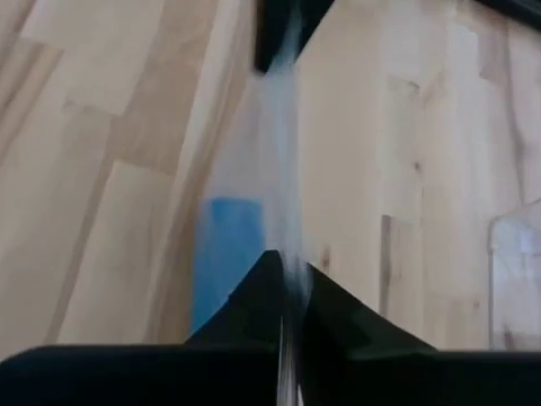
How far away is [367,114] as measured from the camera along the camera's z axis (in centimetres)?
35.3

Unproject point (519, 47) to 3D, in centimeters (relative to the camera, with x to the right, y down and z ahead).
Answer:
(31.8, -19.9, 48.5)

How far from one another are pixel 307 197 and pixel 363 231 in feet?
0.186

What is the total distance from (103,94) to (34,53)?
5.5cm

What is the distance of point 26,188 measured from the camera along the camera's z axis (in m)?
0.225

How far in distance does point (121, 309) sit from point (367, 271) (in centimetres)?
19.0

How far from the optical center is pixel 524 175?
412mm

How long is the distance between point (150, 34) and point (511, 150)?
15.44 inches

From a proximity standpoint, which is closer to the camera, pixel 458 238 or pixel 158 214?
pixel 158 214

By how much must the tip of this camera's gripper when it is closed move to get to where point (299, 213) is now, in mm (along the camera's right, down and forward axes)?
(18, -11, 184)

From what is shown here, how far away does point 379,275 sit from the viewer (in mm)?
304

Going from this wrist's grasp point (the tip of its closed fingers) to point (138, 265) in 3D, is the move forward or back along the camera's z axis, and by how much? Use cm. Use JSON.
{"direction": "forward", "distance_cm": 12.7}

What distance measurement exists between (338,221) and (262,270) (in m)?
0.222

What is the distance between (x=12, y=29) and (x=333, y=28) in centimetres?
27.9

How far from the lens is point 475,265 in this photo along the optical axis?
346 millimetres

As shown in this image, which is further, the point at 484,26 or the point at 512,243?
the point at 484,26

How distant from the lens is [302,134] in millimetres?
318

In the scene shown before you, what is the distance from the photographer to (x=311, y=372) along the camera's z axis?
0.076 metres

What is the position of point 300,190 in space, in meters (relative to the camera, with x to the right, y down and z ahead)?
(0.024, -0.011, 0.301)

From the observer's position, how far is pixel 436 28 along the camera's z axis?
1.420 feet

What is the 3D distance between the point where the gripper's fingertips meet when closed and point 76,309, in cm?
16.9

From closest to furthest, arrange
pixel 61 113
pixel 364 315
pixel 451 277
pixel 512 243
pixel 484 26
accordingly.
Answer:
1. pixel 364 315
2. pixel 61 113
3. pixel 451 277
4. pixel 512 243
5. pixel 484 26

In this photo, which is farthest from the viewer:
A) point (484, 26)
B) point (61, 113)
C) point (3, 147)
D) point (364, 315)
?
point (484, 26)

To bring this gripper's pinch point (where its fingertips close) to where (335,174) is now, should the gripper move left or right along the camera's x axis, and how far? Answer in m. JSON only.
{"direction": "right", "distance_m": 0.051}

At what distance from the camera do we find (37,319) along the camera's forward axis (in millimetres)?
207

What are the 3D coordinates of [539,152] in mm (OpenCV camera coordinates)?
(308, -58, 434)

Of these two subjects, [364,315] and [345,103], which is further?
[345,103]
